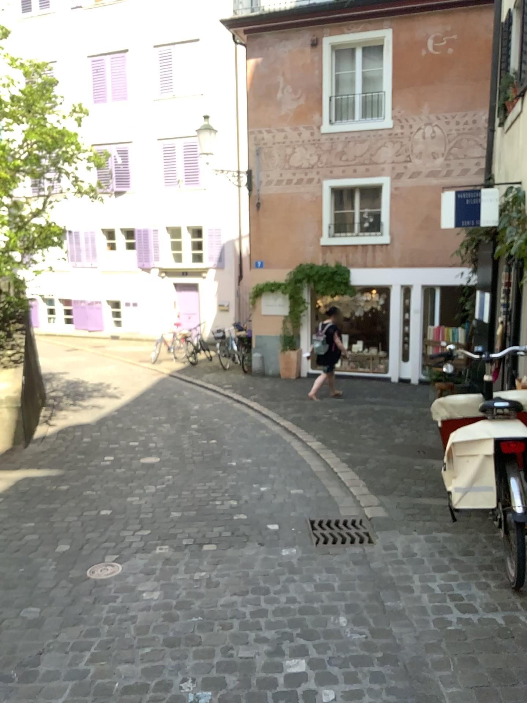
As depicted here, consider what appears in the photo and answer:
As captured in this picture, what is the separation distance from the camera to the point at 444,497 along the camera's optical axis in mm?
4238

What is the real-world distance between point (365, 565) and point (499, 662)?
1.01m

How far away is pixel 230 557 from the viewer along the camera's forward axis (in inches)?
134

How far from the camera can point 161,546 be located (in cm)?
357

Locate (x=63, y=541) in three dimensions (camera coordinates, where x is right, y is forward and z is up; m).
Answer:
(-1.27, 3.71, -1.21)

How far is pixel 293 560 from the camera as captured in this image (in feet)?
11.0

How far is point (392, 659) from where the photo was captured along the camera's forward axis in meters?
2.36

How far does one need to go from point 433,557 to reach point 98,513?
2302 mm

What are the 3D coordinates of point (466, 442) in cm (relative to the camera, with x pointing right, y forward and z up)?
(96, 279, -44)

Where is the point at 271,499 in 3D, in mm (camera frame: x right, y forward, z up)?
(53, 4414, -1126)

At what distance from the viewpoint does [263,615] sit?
274 centimetres

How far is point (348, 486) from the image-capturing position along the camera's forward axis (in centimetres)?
471

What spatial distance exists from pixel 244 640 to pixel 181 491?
2170 millimetres

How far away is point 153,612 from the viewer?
9.17 feet

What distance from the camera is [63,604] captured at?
291 centimetres
